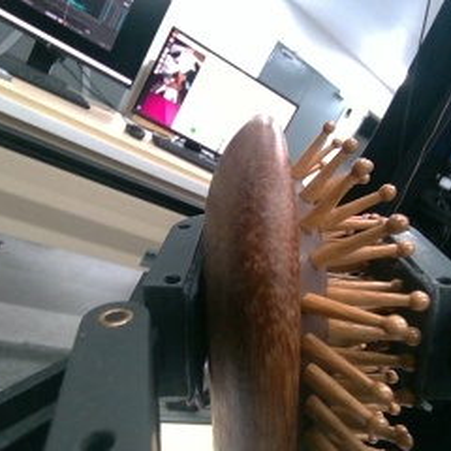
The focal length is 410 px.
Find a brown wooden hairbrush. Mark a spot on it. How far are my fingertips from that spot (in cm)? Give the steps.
Where the fingertips would meet: at (283, 252), depth ≈ 11.4 cm
Brown wooden hairbrush: at (316, 318), depth ≈ 8.3 cm
Ahead = object depth - fingertip depth = 8.3 - 11.4 = -3.1 cm
Right of the fingertips ≈ 0.4 cm
Down from the fingertips ≈ 1.2 cm
Distance = √(ahead² + right² + down²) = √((-3.1)² + 0.4² + 1.2²) = 3.3 cm
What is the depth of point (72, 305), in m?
1.633
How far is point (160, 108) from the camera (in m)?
1.599
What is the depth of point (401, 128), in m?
1.279
